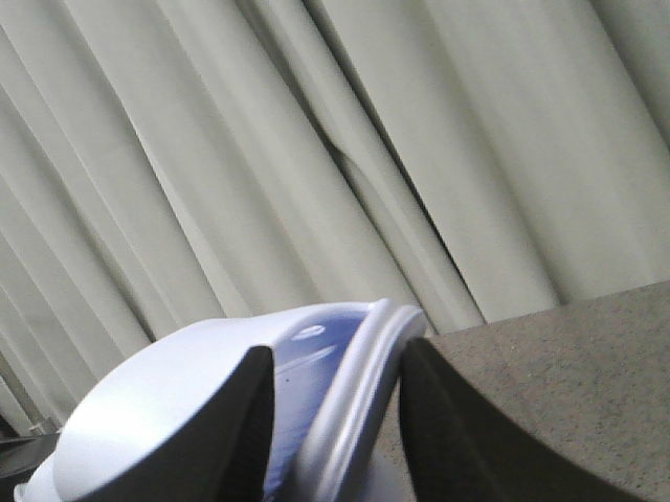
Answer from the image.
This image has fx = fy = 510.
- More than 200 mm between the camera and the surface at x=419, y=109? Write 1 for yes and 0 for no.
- 1
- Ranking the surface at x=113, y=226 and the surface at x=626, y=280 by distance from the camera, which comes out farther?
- I think the surface at x=113, y=226.
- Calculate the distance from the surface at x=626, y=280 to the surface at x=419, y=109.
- My estimate is 303 mm.
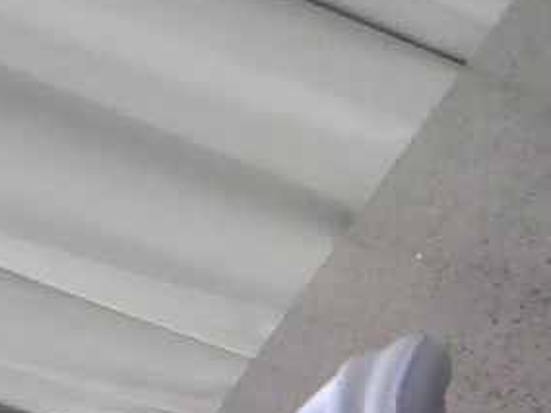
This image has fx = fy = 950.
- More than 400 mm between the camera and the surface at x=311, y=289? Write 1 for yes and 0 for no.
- 1
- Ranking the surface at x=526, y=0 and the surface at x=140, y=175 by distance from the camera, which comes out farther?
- I think the surface at x=140, y=175.
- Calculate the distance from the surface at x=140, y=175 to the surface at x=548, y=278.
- My estimate is 395 mm.
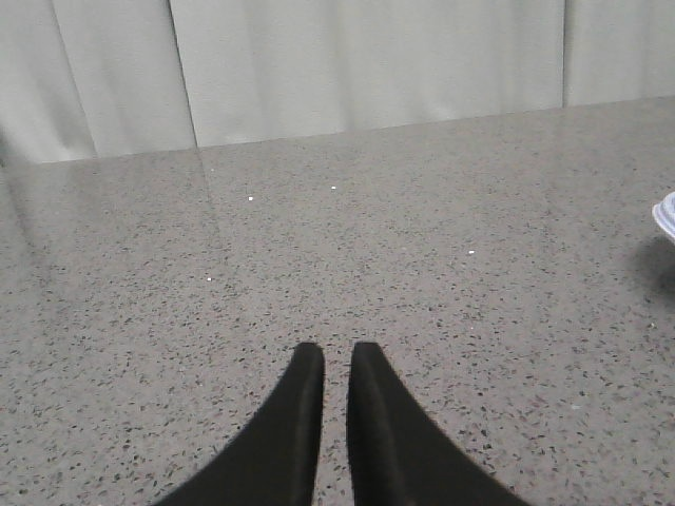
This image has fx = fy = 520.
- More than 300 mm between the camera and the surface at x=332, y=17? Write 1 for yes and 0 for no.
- 1
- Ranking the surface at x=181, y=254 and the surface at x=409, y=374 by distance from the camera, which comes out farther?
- I think the surface at x=181, y=254.
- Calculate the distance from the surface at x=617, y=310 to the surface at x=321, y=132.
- My estimate is 425 mm.
